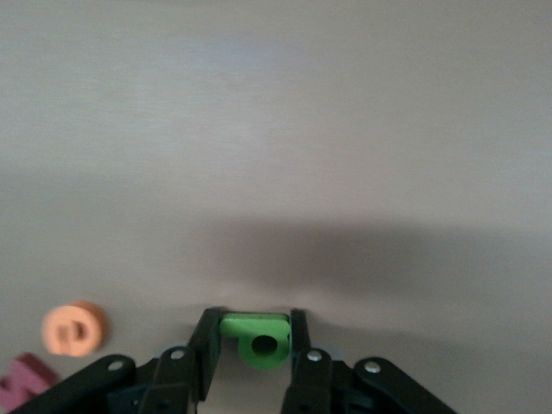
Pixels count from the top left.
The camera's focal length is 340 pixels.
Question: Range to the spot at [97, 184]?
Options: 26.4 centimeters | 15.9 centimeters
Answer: 15.9 centimeters

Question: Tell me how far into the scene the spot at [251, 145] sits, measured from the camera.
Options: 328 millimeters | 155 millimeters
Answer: 155 millimeters

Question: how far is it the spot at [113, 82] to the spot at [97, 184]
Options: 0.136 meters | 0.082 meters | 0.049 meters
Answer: 0.049 meters

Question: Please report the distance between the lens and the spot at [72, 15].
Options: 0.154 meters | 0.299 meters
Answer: 0.154 meters

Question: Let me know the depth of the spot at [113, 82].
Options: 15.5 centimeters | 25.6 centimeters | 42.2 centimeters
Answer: 15.5 centimeters

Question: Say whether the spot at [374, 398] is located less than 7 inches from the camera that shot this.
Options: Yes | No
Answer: Yes

